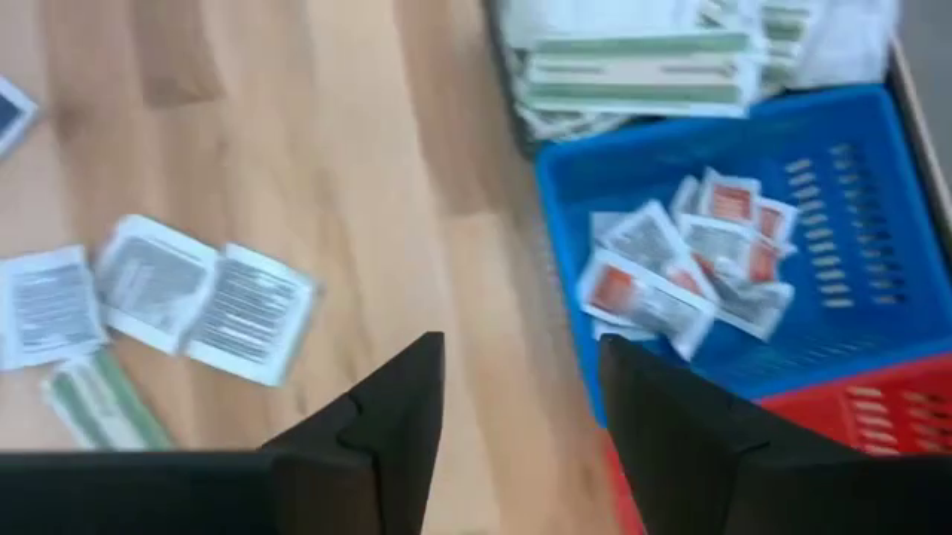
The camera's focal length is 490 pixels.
Hand placement for shoving the bandage packet at (626,294) away from the gripper: left or right side of it, from the camera's view?
left
Would the NumPy slice img[:, img.shape[1] // 2:] include the long green-striped packet at (104,413)?
no
If columns are counted from the image's left edge, is the bandage packet at (626,294)'s column number minus the long green-striped packet at (104,413)'s positive or negative?
positive
